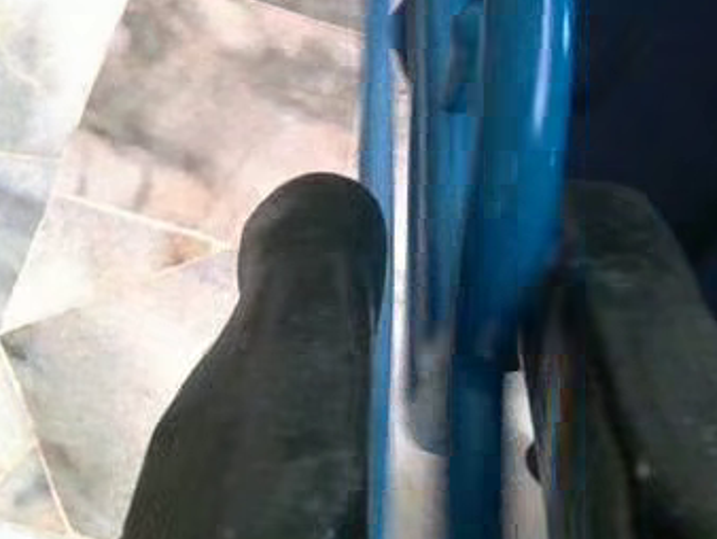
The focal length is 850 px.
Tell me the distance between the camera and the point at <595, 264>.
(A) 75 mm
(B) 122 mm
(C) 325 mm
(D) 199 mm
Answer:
A
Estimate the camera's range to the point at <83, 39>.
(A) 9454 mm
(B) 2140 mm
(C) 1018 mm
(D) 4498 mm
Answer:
C
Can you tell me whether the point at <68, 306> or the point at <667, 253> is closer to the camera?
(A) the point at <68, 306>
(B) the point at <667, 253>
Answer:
B
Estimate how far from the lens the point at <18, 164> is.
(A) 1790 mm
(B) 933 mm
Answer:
B
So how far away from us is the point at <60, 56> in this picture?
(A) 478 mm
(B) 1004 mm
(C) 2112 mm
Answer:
B
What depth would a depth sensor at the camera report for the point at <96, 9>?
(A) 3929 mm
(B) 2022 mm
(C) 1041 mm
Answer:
C
